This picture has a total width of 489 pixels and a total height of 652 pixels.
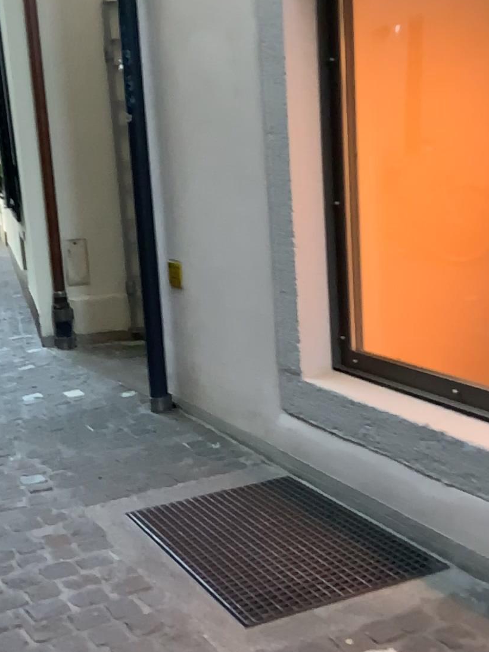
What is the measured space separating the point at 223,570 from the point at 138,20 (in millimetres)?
2506

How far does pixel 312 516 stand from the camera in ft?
10.4

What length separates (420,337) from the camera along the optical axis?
3569 millimetres

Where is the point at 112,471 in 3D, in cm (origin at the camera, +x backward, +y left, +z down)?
(-370, 52, 57)

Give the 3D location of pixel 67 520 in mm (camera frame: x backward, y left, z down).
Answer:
(-3219, 608, 670)

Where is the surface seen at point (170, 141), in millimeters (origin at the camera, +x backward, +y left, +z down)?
(-4097, 322, -798)

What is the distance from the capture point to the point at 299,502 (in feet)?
10.8

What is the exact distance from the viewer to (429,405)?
9.51 ft

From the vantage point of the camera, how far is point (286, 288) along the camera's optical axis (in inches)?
134

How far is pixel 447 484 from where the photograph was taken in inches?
107

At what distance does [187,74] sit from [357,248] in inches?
42.3

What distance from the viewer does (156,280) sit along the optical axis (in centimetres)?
437

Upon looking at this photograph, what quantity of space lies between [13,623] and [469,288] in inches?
81.5

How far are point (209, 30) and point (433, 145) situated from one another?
0.95m

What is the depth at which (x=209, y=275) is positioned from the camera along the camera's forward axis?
12.9ft

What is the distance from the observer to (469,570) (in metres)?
2.64
